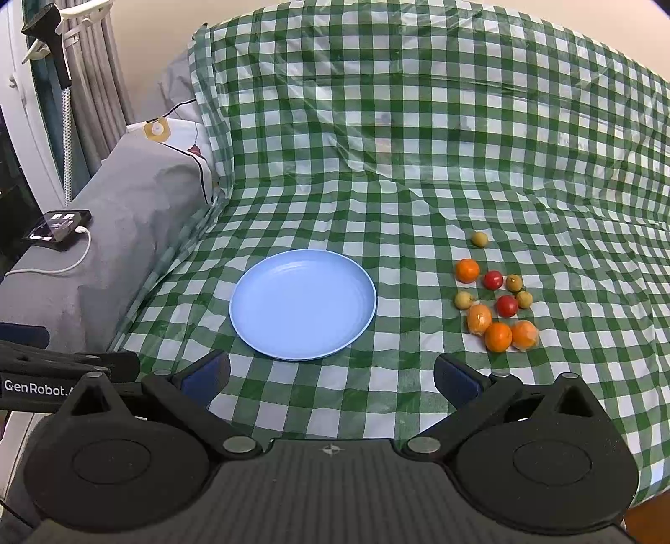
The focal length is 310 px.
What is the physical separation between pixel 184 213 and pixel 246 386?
362mm

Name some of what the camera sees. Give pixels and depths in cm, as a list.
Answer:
- empty light blue plate [302,304]: 43.3 cm
- backrest [419,105]: 55.3 cm

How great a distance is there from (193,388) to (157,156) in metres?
0.56

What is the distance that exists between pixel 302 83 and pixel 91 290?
1.813ft

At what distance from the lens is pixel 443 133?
0.58 metres

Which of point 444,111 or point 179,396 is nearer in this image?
point 179,396

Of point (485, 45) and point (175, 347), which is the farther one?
point (485, 45)

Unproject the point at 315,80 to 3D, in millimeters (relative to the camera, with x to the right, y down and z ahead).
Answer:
(-37, -419, 559)

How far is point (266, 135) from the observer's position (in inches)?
24.39

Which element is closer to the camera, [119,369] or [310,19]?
[119,369]

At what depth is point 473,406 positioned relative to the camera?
7.0 cm

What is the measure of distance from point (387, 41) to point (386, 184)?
12.19 inches

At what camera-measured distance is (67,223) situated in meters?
0.33

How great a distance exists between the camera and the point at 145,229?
0.44 meters

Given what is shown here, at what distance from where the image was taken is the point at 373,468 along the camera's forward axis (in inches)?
1.98

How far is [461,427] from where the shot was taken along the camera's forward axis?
62 mm

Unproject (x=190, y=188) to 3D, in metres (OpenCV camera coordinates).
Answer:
(-0.277, -0.178, 0.547)

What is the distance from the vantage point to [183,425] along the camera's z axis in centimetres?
6.2
